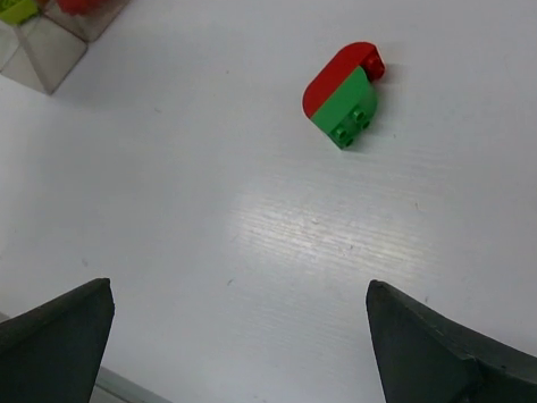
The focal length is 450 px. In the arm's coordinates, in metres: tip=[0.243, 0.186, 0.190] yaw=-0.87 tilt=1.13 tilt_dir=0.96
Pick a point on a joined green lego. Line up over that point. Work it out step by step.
Joined green lego: at (347, 111)
Spot straight below the gripper: (373, 306)
Error right in the picture: about -0.002 m
Error up in the picture: about 0.126 m
Picture right, in the arm's axes = (cos(yaw), sin(yaw)) = (cos(-0.87), sin(-0.87)) = (0.645, -0.764)
Picture up, in the arm's axes = (-sin(yaw), cos(yaw)) = (0.764, 0.645)
Move = error right * picture right + error up * picture up = -0.002 * (0.645, -0.764) + 0.126 * (0.764, 0.645) = (0.095, 0.083) m
New position = tip + move = (0.243, 0.186) + (0.095, 0.083) = (0.338, 0.269) m
Length of the move = sqrt(0.095^2 + 0.083^2) = 0.126 m
Lined up before the move (within 0.02 m)? 0.126 >= 0.02, so no
